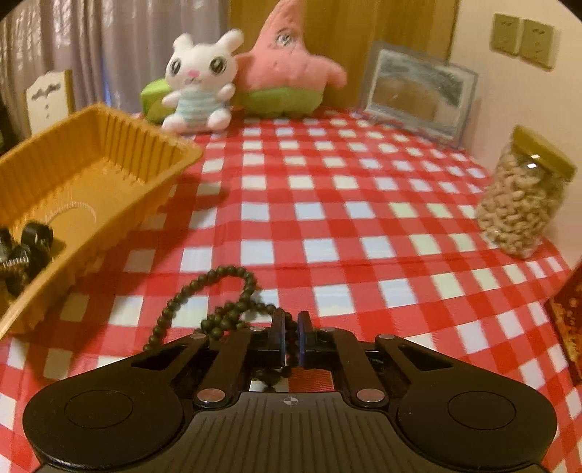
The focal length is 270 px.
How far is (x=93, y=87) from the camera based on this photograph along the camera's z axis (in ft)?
3.270

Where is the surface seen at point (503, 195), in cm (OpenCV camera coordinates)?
(24.5, -6.4, 23.8)

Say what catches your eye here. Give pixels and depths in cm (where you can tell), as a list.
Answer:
- dark bead necklace [218,277]
- white rabbit plush [198,80]: 34.9 cm
- pink star plush [287,62]: 38.4 cm
- tray [146,127]: 25.3 cm

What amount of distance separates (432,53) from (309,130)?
397 millimetres

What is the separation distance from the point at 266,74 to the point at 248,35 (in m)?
0.154

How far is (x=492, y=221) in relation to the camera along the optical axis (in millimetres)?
259

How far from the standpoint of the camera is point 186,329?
180 mm

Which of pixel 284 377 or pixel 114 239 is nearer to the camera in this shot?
pixel 284 377

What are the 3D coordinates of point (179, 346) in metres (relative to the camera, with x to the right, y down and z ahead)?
(-0.036, 0.030, 0.079)

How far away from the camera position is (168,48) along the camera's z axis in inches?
39.34

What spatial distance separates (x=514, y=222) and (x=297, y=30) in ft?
1.565

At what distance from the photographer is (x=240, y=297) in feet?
0.631

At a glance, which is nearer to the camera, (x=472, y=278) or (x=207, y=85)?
(x=472, y=278)

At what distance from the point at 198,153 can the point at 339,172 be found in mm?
182

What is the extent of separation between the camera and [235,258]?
228mm

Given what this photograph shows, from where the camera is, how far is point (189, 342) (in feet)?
0.265

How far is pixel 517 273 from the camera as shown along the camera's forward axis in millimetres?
229
